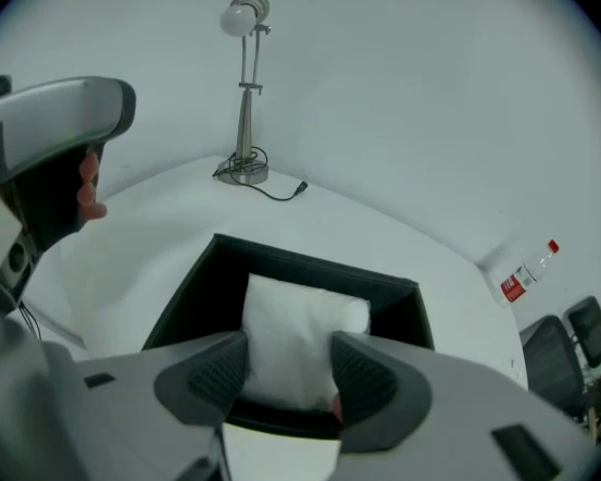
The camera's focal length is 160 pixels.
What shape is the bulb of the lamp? Round, like a globe
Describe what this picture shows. A gripper holds a soft-looking white object over a black open container on a white table, with a desk lamp and a red-capped bottle further back and part of another gripper device at the left.
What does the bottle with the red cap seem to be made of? It seems to be made of clear plastic.
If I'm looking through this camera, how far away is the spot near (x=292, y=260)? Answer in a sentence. Seen from the camera, the spot near (x=292, y=260) lies at a depth of 13.4 cm.
